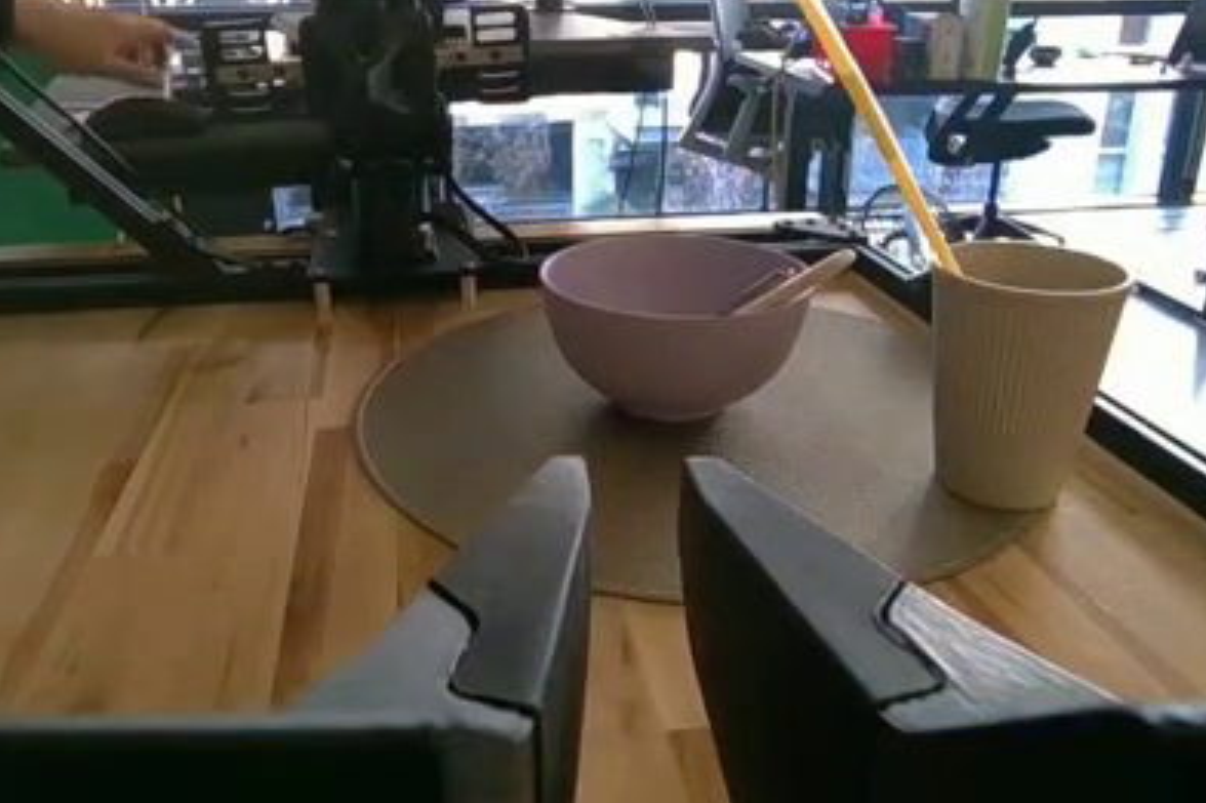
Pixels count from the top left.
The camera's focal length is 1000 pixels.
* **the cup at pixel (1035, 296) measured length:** 123 mm
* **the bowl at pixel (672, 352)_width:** 126 mm
